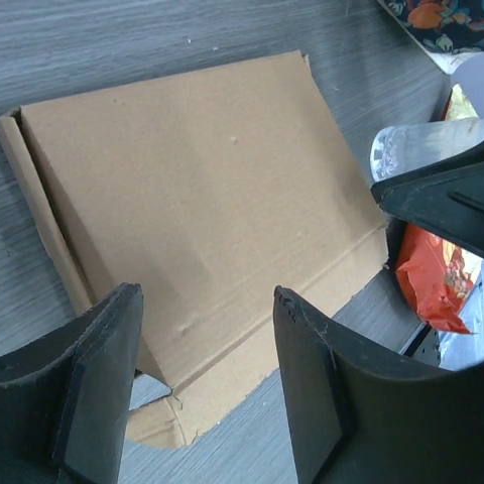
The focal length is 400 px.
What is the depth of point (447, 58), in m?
0.487
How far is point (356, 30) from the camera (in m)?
0.369
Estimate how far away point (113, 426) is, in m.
0.106
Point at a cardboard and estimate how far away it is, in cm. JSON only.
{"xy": [209, 187], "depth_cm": 20.0}
